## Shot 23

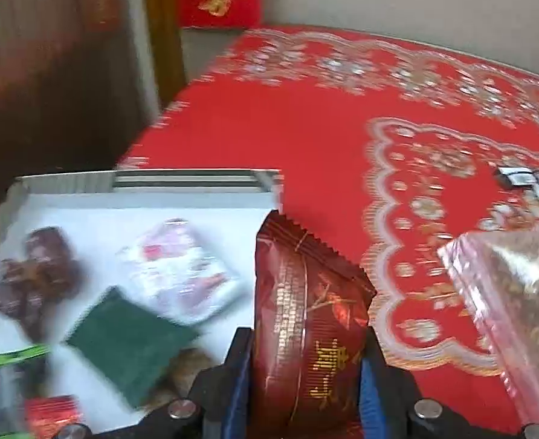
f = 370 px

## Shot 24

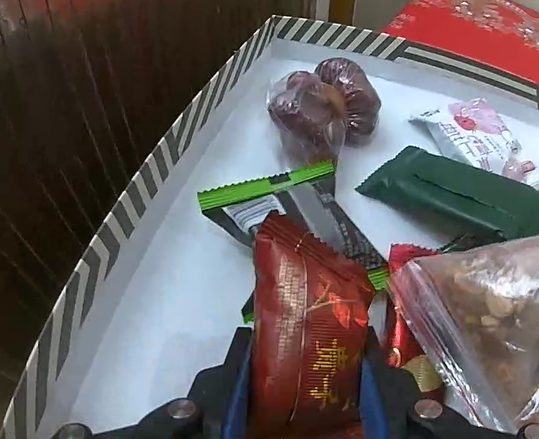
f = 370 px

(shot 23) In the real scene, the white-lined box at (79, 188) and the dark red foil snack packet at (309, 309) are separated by 241 millimeters, point to point.
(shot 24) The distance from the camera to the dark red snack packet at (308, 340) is 97 millimeters.
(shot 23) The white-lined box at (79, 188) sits 270 millimeters from the camera.
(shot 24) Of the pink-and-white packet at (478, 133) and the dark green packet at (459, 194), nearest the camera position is the dark green packet.
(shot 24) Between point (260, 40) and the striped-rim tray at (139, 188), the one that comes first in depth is the striped-rim tray at (139, 188).
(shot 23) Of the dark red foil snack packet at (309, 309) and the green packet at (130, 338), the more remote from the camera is the green packet.
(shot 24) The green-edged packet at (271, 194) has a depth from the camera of 145 millimeters.
